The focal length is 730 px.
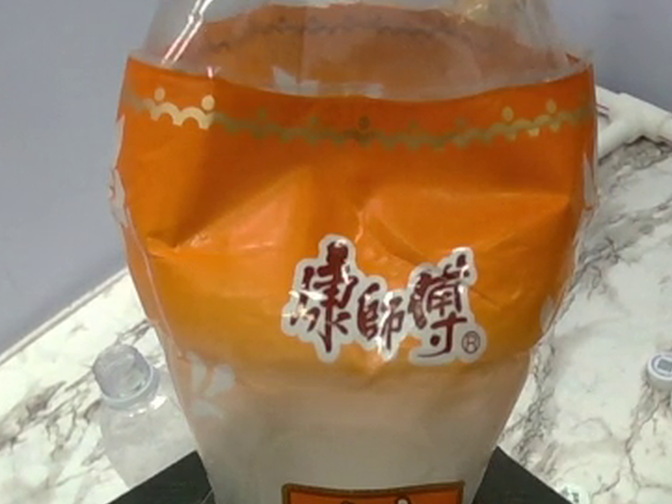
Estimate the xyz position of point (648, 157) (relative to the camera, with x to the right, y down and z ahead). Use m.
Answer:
(0.342, -0.104, 0.784)

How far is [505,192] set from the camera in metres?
0.08

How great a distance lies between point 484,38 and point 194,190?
0.04 metres

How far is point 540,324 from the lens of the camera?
0.08 m

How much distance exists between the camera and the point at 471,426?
0.262 feet

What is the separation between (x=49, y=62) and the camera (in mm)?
669

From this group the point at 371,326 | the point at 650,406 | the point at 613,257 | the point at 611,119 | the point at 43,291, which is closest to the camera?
the point at 371,326

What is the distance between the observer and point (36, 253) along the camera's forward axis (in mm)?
722

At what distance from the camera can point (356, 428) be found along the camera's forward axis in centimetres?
7.6

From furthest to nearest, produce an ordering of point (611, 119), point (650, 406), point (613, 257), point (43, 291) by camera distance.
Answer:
point (611, 119), point (43, 291), point (613, 257), point (650, 406)

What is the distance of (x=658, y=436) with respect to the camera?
0.53 m

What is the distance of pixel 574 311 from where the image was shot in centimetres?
64.1

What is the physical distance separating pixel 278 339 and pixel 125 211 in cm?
2.3

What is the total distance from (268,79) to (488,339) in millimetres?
35

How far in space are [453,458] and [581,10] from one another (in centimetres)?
92.7

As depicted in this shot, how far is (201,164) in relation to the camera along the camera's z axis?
76mm

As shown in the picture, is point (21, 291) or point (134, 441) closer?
point (134, 441)

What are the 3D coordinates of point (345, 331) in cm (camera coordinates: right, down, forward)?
(0.1, 0.8, 7.3)

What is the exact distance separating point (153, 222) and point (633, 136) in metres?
0.81

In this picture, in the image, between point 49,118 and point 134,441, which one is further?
point 49,118

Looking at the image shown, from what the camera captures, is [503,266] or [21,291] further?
[21,291]

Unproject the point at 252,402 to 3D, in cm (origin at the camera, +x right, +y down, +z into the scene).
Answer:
(-0.9, 1.6, 7.8)
